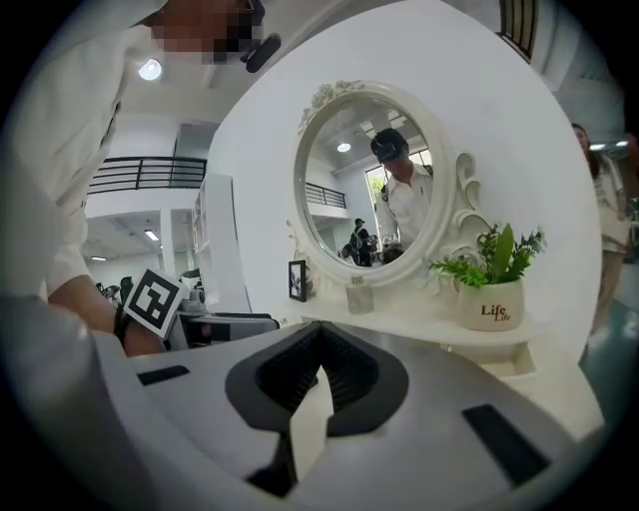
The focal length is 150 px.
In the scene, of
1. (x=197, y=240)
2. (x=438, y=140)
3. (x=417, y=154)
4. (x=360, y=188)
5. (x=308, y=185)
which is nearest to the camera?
(x=438, y=140)

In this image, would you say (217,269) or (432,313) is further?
(217,269)

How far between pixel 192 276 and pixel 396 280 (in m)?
2.75

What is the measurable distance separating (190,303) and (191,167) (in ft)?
15.05

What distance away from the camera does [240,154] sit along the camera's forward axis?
1.08m

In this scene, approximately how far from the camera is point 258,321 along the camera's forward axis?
0.520 feet

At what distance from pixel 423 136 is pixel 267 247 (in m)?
0.84

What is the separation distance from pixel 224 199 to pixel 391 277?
1515 mm

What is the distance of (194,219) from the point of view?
155.9cm

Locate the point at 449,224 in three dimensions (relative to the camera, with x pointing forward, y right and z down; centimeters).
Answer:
(25.8, 26.8, -5.4)

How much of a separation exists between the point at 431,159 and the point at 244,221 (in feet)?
3.90

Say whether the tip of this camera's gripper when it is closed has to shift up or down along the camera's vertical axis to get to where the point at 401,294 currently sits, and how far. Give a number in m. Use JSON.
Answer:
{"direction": "down", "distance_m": 0.064}

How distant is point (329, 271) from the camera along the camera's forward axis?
0.49m

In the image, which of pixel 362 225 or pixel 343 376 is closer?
pixel 343 376

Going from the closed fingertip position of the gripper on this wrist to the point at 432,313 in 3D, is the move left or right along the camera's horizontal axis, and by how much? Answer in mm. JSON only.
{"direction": "right", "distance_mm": 249}

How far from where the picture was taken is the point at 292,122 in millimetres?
574

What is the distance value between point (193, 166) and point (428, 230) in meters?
4.76

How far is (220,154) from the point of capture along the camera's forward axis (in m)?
1.72

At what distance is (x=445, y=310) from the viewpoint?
0.26 m

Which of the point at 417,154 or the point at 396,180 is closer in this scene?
the point at 417,154

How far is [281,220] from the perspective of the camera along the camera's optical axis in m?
0.69

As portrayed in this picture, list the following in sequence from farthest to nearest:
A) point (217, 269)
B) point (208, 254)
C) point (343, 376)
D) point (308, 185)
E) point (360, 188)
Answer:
point (208, 254)
point (217, 269)
point (308, 185)
point (360, 188)
point (343, 376)

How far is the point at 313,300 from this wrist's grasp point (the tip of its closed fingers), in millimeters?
449

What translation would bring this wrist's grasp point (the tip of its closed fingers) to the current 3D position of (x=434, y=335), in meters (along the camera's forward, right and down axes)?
(0.095, 0.200, 0.096)

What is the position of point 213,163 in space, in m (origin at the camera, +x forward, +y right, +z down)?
(2.142, -1.977, -1.565)

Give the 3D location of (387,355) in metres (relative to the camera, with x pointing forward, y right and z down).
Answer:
(0.062, 0.033, 0.053)

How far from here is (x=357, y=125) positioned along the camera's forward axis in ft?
1.35
